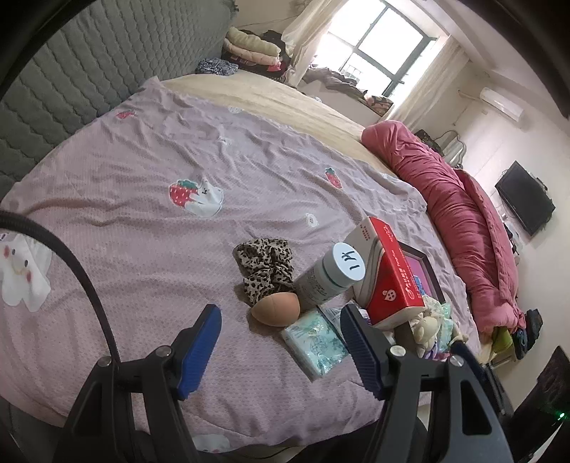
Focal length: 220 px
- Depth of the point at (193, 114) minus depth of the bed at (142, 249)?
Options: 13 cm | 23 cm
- 23 cm
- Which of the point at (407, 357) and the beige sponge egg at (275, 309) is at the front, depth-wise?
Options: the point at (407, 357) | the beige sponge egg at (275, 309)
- the point at (407, 357)
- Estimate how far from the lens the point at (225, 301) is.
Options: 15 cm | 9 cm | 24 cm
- 24 cm
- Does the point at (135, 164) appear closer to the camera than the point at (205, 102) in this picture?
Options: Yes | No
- Yes
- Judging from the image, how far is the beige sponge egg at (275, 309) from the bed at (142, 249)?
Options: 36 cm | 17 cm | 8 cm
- 17 cm
